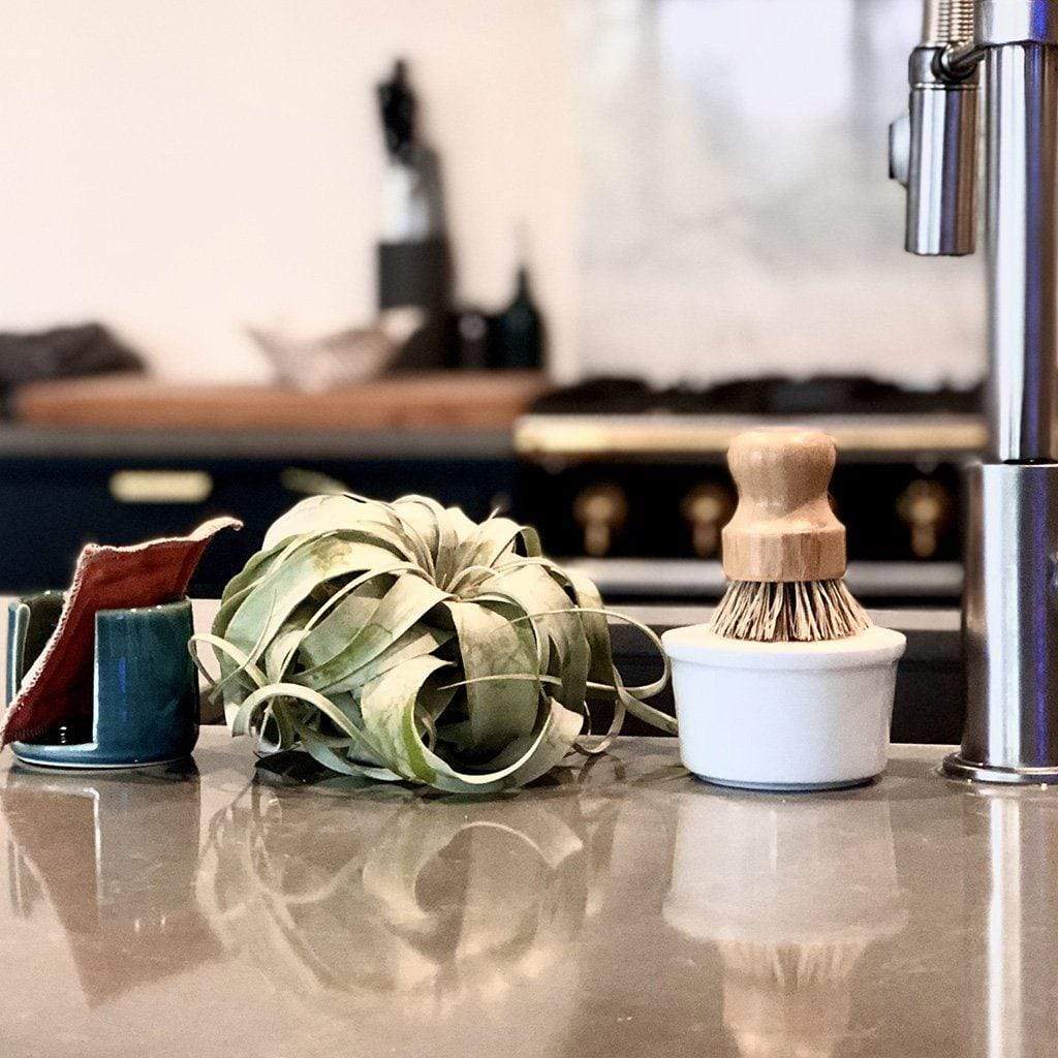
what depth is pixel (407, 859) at About 102.1 centimetres.
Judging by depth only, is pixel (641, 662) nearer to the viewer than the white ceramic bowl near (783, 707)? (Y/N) N.
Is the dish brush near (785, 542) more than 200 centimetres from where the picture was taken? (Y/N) N.
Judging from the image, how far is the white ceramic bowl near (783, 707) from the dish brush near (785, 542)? About 6.6 centimetres.
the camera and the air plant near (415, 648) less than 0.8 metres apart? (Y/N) N.
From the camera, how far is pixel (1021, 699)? About 107.5 centimetres.
